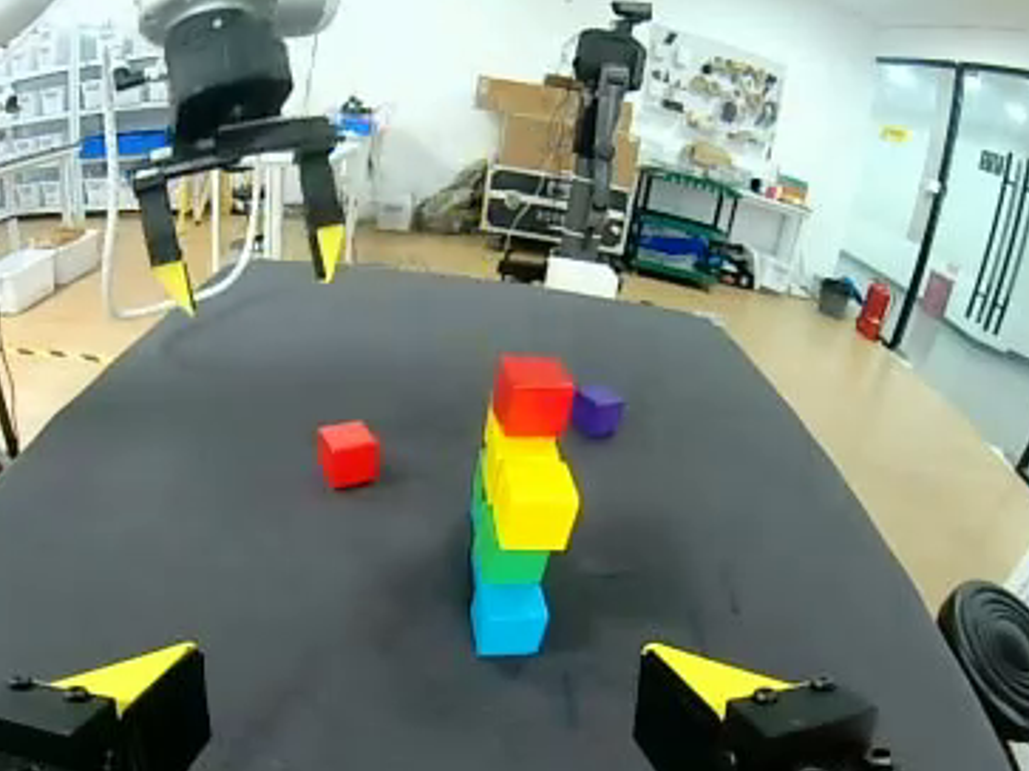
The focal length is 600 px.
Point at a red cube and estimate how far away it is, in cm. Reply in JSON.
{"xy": [534, 386], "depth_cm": 27.3}
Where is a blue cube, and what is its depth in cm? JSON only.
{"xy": [511, 619], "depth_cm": 27.2}
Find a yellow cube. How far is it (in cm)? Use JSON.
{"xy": [534, 500], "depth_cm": 25.2}
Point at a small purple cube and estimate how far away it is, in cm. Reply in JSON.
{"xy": [599, 409], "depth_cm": 46.0}
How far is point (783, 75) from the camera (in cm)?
347.7
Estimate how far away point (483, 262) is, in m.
3.597
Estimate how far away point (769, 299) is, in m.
3.860
